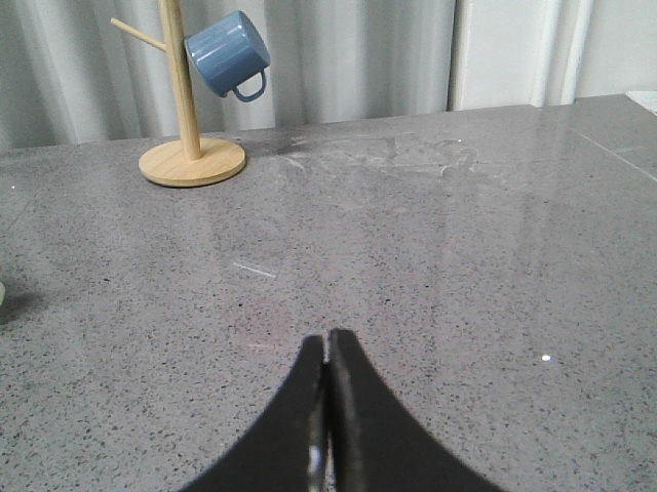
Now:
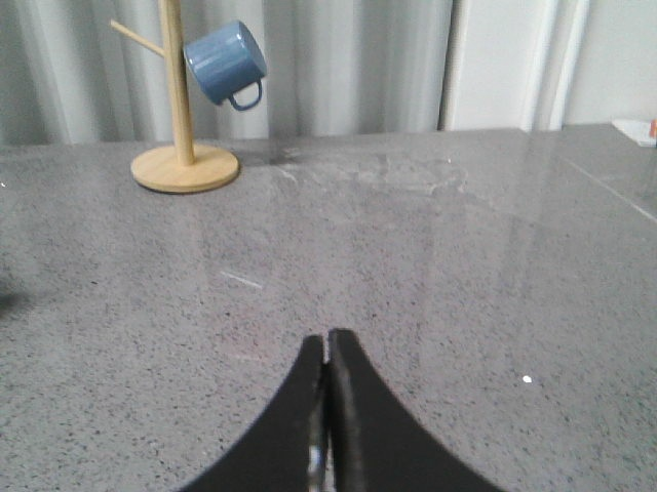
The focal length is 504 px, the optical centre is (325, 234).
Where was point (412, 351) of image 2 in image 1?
[427, 334]
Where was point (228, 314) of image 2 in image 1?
[240, 305]
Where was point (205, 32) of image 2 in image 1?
[206, 24]
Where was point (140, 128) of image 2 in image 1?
[146, 124]
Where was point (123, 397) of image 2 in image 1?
[139, 391]
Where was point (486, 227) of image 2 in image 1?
[499, 206]
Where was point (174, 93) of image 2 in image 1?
[177, 87]
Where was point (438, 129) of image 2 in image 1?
[447, 110]
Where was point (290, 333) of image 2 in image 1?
[303, 322]
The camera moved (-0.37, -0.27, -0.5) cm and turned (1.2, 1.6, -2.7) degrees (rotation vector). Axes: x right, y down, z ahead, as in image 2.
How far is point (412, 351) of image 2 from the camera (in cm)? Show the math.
Match in image 1: (427, 334)
Lens distortion: small
Corrected for the turn = (427, 334) rotated by (-1.2, -1.6, 2.7) degrees = (408, 349)
Parallax in x = 408 - 412 = -4 px, too small to triangulate
Depth by eye ≈ 36.1 cm
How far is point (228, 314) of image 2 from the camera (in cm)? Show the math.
Match in image 1: (240, 305)
Lens distortion: small
Corrected for the turn = (240, 305) rotated by (-1.2, -1.6, 2.7) degrees = (222, 312)
Parallax in x = 222 - 228 = -6 px, too small to triangulate
Depth by eye ≈ 39.4 cm
